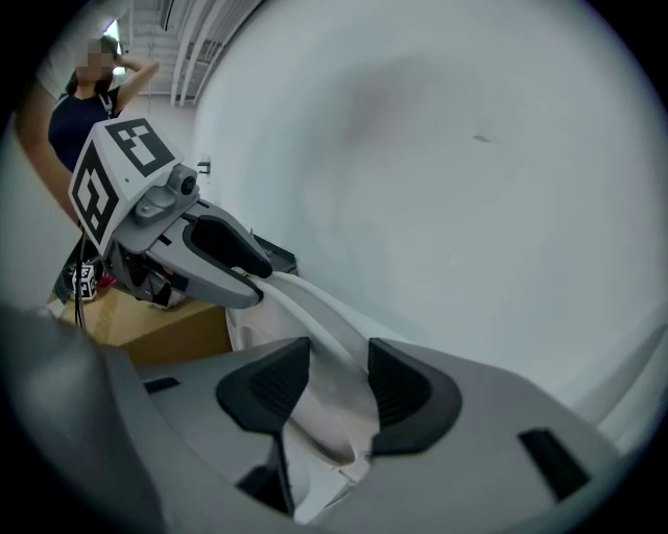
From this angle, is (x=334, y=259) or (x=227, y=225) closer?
(x=227, y=225)

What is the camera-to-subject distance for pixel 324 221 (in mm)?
391

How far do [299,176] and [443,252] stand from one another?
15.95 inches

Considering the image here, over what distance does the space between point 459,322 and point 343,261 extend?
0.282 metres

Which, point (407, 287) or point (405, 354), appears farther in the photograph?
point (407, 287)

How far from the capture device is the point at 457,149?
18.5cm

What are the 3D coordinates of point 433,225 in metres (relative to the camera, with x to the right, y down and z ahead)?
(0.166, -0.063, 0.244)

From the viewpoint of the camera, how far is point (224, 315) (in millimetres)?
338

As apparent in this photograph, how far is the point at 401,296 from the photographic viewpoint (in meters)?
0.310

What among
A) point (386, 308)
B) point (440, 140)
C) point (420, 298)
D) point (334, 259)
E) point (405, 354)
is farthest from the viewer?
point (334, 259)

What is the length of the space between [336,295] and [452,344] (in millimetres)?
300

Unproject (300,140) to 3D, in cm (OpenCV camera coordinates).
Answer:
(-10.6, -34.6, 37.4)

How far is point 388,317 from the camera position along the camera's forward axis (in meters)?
0.339

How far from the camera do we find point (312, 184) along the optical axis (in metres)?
0.385

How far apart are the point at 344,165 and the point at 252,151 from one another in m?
0.518

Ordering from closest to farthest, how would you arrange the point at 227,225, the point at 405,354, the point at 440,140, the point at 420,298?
the point at 405,354
the point at 227,225
the point at 440,140
the point at 420,298

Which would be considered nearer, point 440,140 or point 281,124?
point 440,140

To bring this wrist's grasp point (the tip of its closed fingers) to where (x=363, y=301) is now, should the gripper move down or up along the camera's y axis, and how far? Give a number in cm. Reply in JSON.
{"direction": "down", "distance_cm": 4.4}

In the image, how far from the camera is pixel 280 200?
1.589 feet

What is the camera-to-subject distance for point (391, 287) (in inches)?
12.55

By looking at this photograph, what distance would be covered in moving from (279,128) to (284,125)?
0.104ft

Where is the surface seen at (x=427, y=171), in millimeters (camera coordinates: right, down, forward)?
(153, -155, 226)

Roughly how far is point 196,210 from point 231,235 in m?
0.043

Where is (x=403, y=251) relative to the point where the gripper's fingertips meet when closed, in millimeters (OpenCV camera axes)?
(133, -73, 182)

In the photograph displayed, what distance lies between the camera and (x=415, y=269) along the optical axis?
0.281 meters

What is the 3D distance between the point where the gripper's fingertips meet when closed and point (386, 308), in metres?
0.264

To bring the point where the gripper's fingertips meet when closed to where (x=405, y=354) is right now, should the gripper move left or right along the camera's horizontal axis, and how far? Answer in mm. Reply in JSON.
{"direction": "right", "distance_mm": 44}
